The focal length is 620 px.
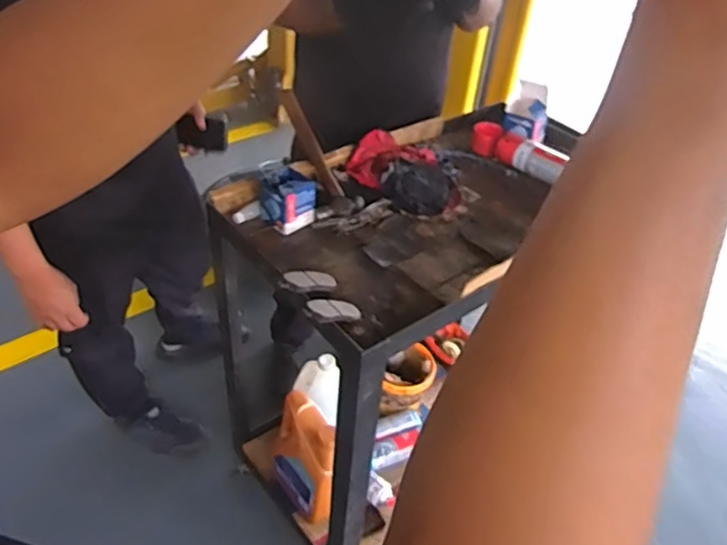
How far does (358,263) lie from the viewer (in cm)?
106.0

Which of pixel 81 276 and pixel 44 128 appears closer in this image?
pixel 44 128

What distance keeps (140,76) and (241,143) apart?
239.4 cm

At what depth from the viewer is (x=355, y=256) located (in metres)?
1.07

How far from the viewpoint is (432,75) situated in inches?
51.63

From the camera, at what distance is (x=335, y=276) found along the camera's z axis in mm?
1031

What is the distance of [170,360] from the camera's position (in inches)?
72.37

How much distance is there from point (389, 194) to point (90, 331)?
2.082 ft

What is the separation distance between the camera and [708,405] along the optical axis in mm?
1796

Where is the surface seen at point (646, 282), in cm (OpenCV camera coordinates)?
(8.7, 0.3, 19.4)

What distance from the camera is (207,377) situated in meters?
1.80

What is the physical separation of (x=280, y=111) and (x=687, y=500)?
214.8 cm

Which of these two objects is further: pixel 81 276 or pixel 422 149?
pixel 422 149

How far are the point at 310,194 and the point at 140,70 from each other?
2.600 ft

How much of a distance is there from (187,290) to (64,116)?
1352 mm

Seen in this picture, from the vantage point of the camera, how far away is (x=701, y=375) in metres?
1.88

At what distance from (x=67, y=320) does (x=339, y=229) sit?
0.49 m

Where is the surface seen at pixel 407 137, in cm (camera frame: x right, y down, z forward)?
(9.2, -28.4, 131.3)

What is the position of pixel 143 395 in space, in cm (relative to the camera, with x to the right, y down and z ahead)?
(-56.2, 31.5, 156.7)

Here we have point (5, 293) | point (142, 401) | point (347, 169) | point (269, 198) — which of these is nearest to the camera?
point (269, 198)

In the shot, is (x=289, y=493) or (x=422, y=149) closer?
(x=422, y=149)

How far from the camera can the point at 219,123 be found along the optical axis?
128.7 centimetres

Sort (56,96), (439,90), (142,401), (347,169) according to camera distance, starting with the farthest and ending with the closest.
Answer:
(142,401)
(439,90)
(347,169)
(56,96)
